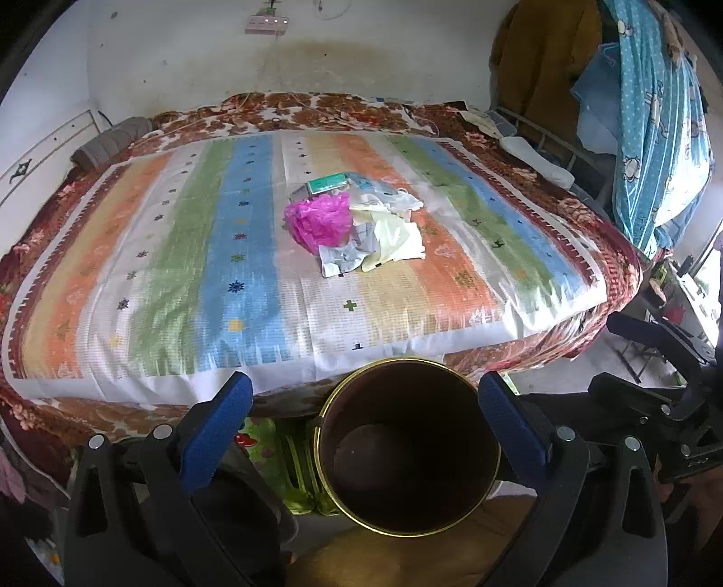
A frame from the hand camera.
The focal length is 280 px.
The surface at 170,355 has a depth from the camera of 27.5 cm.
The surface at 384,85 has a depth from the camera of 104.2 cm.
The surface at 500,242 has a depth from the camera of 51.6 cm.
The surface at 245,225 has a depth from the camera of 44.1 cm.
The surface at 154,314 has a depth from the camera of 29.6 cm.
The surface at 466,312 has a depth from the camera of 39.0 cm.
